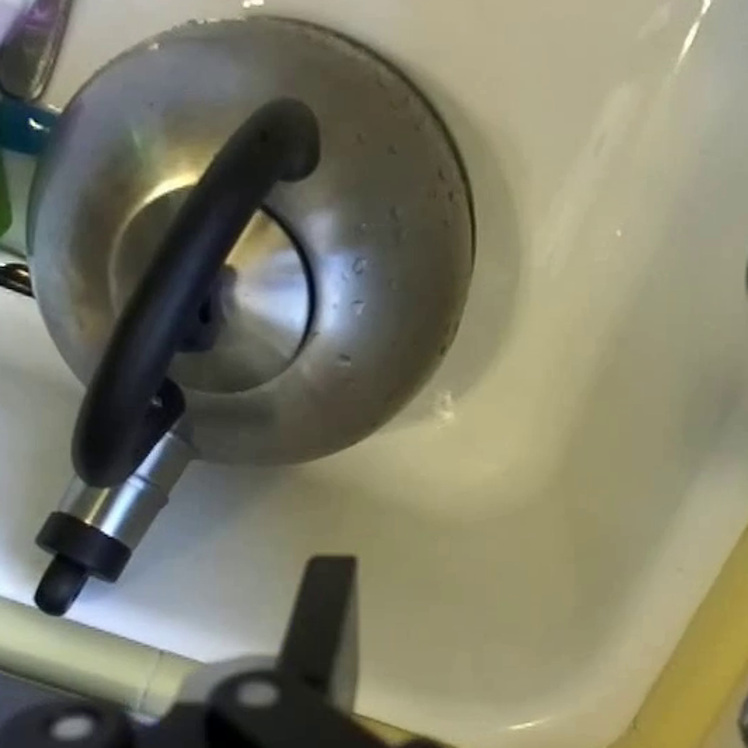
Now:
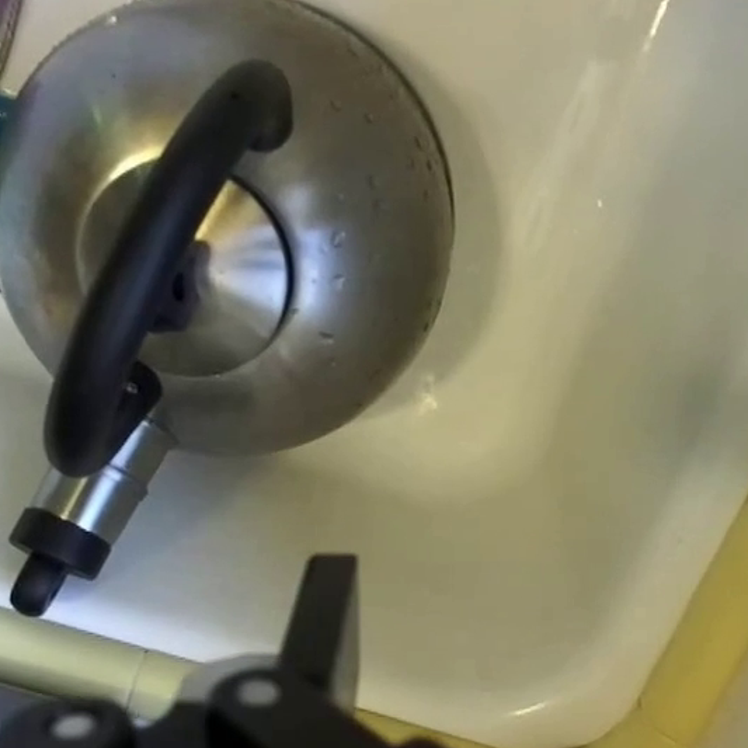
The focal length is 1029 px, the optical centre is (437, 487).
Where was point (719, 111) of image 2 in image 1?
[737, 149]
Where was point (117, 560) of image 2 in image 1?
[137, 564]
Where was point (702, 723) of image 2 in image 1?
[695, 746]
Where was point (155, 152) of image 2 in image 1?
[189, 179]
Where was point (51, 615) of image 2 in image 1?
[72, 614]
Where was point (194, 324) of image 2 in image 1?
[219, 344]
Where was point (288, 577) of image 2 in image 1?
[291, 580]
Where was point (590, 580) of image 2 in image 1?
[592, 601]
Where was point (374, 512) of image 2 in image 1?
[387, 526]
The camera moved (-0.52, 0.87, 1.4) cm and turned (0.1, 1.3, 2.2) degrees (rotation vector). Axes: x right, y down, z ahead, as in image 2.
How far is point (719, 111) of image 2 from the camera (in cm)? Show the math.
In image 1: (737, 149)
Lens distortion: small
Corrected for the turn = (737, 149) rotated by (-0.1, -1.3, -2.2) degrees = (699, 142)
Shift in y = 142 - 111 = 31 px
Pixels from centre = 142 - 487 = -345 px
Depth = (focal length * move down - pixels from centre * move ahead) / shift = (1029 * 0.87 - (-345) * 1.4) / 31 = (895.23 - (-483)) / 31 = 1378.23 / 31 = 44.5 cm
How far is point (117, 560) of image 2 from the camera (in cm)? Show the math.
In image 1: (137, 564)
Lens distortion: small
Corrected for the turn = (137, 564) rotated by (-0.1, -1.3, -2.2) degrees = (115, 578)
Shift in y = 578 - 560 = 18 px
Pixels from centre = 578 - 487 = 91 px
Depth = (focal length * move down - pixels from centre * move ahead) / shift = (1029 * 0.87 - 91 * 1.4) / 18 = (895.23 - 127.4) / 18 = 767.83 / 18 = 42.7 cm
